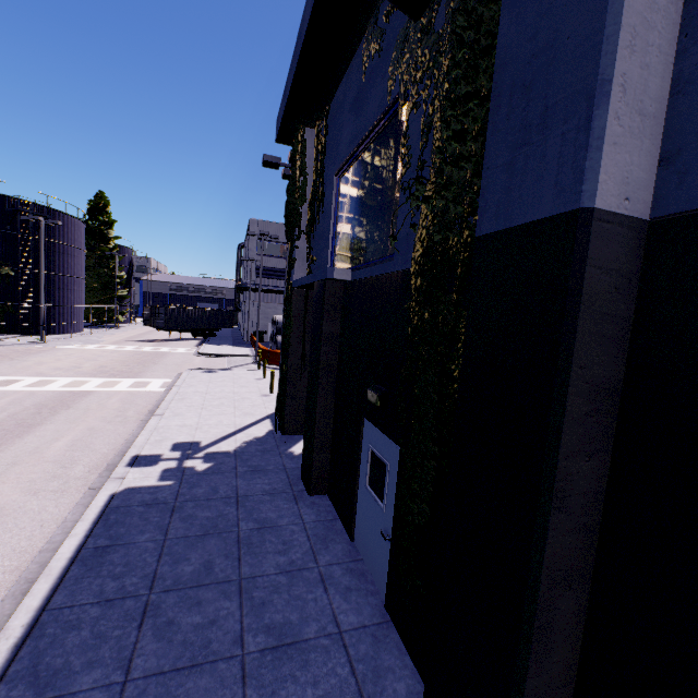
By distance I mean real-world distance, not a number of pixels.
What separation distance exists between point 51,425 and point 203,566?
9776 mm

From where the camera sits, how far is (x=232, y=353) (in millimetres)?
30562

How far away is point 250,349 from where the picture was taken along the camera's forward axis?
115 ft

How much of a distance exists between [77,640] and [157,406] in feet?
37.3

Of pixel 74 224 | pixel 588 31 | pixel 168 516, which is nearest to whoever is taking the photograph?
pixel 588 31

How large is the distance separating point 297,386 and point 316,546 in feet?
19.8

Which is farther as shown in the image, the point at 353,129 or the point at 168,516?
the point at 353,129

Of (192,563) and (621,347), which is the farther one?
(192,563)

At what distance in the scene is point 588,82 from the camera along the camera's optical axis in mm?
1962

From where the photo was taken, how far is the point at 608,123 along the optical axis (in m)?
1.91

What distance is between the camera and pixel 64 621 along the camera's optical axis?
4.52 m

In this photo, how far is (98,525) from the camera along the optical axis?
6457 millimetres

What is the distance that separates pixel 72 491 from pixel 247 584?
17.7 ft

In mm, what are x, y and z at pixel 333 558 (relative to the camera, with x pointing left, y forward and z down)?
(275, 6070, 3652)

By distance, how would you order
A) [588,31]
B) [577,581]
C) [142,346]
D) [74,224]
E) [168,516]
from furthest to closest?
[74,224]
[142,346]
[168,516]
[577,581]
[588,31]

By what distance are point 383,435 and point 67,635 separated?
476cm

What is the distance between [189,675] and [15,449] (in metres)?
9.51

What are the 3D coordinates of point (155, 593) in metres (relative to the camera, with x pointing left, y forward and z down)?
(2.80, 5.05, 3.55)

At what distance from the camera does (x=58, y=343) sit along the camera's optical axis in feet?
97.9

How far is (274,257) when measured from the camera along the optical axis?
44.2 metres

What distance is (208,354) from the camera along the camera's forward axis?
2972cm

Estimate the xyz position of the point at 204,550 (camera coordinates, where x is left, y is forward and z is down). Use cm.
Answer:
(250, 603, 348)
